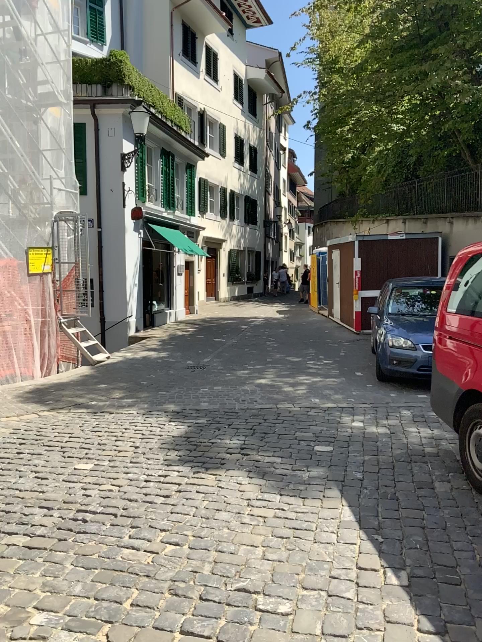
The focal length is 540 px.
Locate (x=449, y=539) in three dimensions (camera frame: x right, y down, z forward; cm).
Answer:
(122, 129, 315)

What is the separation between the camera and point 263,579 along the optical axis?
2.74 meters

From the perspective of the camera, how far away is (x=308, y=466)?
4375mm

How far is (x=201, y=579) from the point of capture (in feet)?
8.92

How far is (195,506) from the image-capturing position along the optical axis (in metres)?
3.60

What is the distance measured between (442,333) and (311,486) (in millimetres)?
1719

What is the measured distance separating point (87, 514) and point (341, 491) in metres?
1.76

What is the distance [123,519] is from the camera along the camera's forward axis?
3.38 metres

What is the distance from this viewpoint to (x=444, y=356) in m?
4.43

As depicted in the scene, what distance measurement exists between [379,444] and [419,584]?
2.21 meters

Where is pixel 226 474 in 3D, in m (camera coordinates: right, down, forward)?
(-0.13, 1.21, 4.20)

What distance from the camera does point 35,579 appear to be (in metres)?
2.67

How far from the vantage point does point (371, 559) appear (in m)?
2.91

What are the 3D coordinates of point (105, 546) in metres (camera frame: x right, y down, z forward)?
(-0.77, 1.28, 3.01)

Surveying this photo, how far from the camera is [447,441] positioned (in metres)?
4.90
